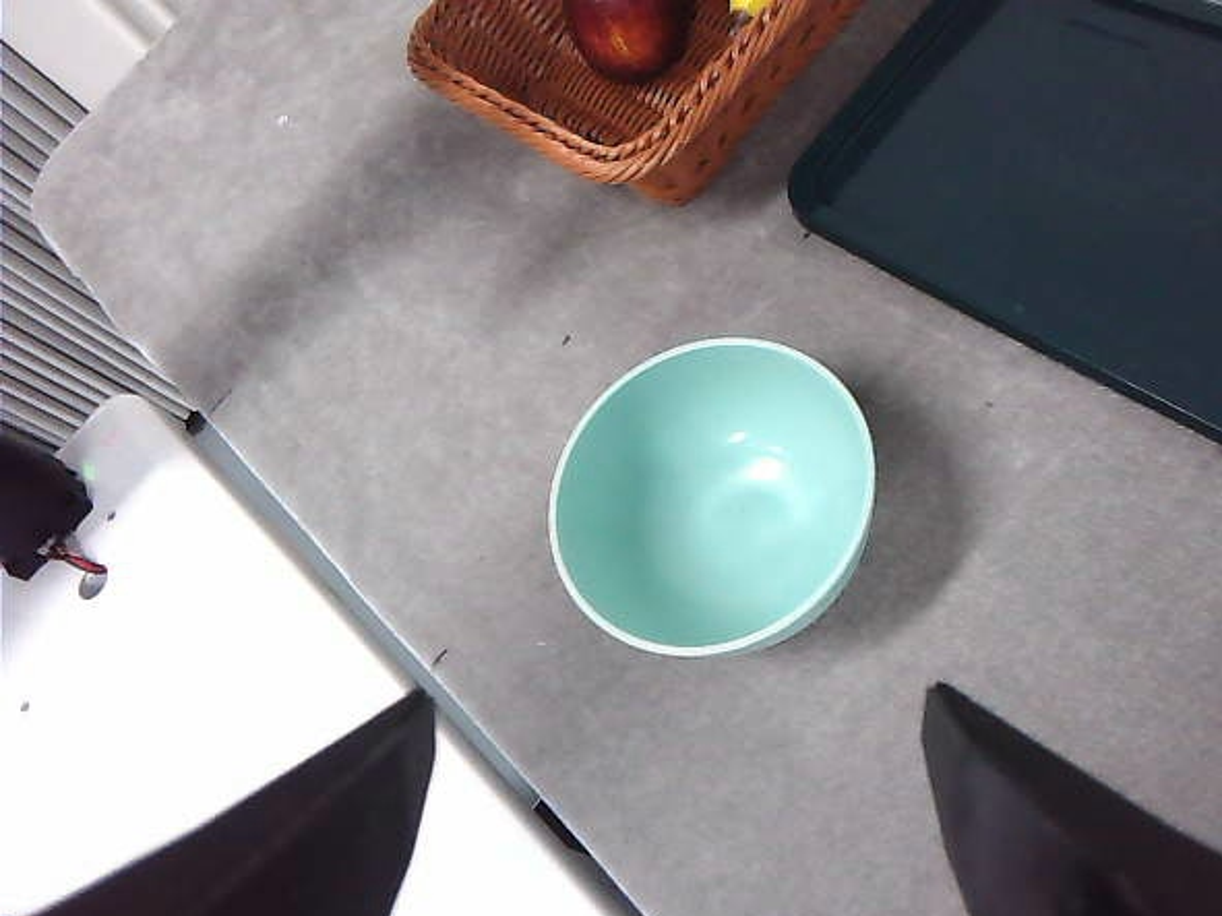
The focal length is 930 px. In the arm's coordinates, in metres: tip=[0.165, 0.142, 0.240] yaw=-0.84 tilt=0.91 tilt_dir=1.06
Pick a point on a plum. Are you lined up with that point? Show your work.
Plum: pixel (629, 32)
Going straight down, the gripper lands at: (932, 872)
Offset right in the image ~ -0.090 m
Offset up in the image ~ 0.371 m
Image right, in the arm's axes = (cos(yaw), sin(yaw)) = (cos(-0.84), sin(-0.84)) = (0.667, -0.745)
Image up, in the arm's axes = (-sin(yaw), cos(yaw)) = (0.745, 0.667)
Move = offset right * image right + offset up * image up = -0.090 * (0.667, -0.745) + 0.371 * (0.745, 0.667) = (0.216, 0.315) m
Target = tip + move = (0.165, 0.142) + (0.216, 0.315) = (0.381, 0.457) m
Length of the move = sqrt(0.216**2 + 0.315**2) = 0.382 m
Lined up (within 0.02 m)? 0.382 >= 0.02, so no
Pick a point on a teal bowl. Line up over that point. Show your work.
Teal bowl: pixel (716, 499)
Going straight down, the gripper lands at: (932, 872)
Offset right in the image ~ -0.066 m
Offset up in the image ~ 0.139 m
Image right, in the arm's axes = (cos(yaw), sin(yaw)) = (cos(-0.84), sin(-0.84)) = (0.667, -0.745)
Image up, in the arm's axes = (-sin(yaw), cos(yaw)) = (0.745, 0.667)
Move = offset right * image right + offset up * image up = -0.066 * (0.667, -0.745) + 0.139 * (0.745, 0.667) = (0.060, 0.142) m
Target = tip + move = (0.165, 0.142) + (0.060, 0.142) = (0.225, 0.284) m
Length of the move = sqrt(0.060**2 + 0.142**2) = 0.154 m
Lined up to begin with (within 0.02 m)? 0.154 >= 0.02, so no
